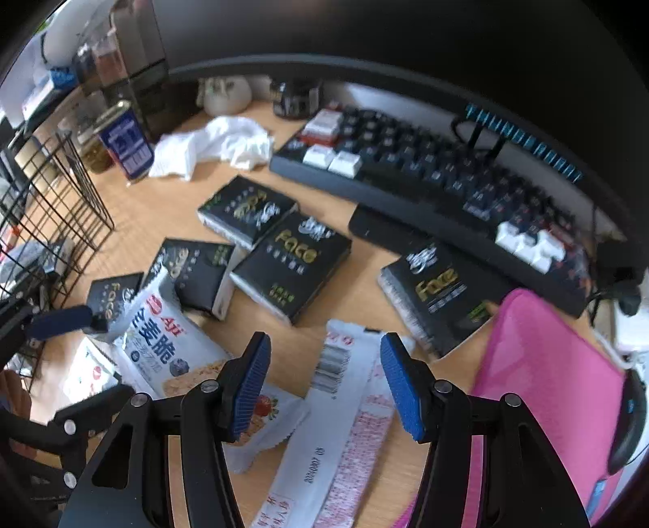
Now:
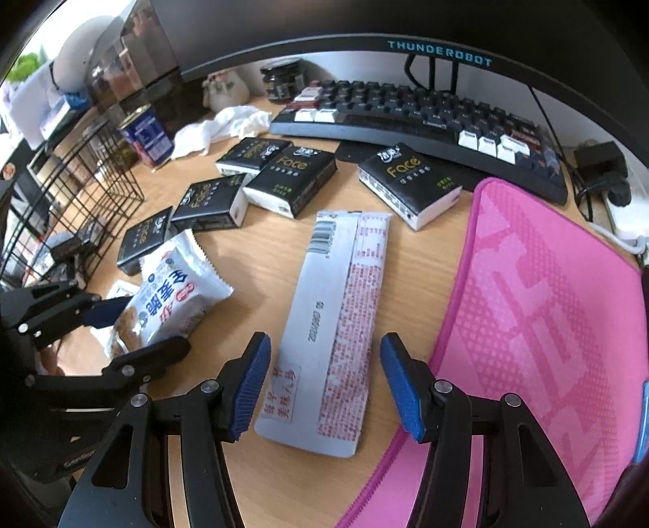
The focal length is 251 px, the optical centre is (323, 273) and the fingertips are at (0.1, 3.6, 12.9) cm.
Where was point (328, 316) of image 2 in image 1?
[327, 462]
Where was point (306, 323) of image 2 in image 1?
[304, 467]
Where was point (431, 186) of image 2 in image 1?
[462, 318]
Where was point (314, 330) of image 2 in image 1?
[311, 474]
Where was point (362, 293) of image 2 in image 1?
[366, 446]
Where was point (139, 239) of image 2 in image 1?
[104, 311]
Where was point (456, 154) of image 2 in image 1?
[490, 253]
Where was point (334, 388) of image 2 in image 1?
[325, 518]
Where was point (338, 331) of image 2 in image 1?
[335, 477]
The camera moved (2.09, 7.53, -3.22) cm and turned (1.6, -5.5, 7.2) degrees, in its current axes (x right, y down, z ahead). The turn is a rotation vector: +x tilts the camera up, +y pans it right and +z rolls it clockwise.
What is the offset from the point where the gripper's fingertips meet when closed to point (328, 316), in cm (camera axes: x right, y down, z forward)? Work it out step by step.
Same point in image 1: (327, 462)
Lens distortion: too large to triangulate
Depth by eye ≈ 12.7 cm
Right of the camera = (x - centre x) * depth / focal length = (328 - 323) * 12.7 / 251 = 0.3 cm
Down from the camera = (y - centre y) * depth / focal length = (316 - 273) * 12.7 / 251 = 2.2 cm
From the fingertips = (right, down, depth) - fingertips = (0.3, 2.2, 12.7) - (0.1, 3.6, 12.9) = (0.2, -1.4, -0.2) cm
If I closed now, would that point be between the fingertips? maybe
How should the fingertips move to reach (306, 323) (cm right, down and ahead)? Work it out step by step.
Same point in image 1: (304, 467)
Lens distortion: too large to triangulate
Depth by eye ≈ 12.8 cm
Right of the camera = (x - centre x) * depth / focal length = (306 - 323) * 12.8 / 251 = -0.9 cm
Down from the camera = (y - centre y) * depth / focal length = (323 - 273) * 12.8 / 251 = 2.5 cm
From the fingertips = (right, down, depth) - fingertips = (-0.9, 2.5, 12.8) - (0.1, 3.6, 12.9) = (-1.0, -1.1, -0.1) cm
If I closed now, would that point be between the fingertips? maybe
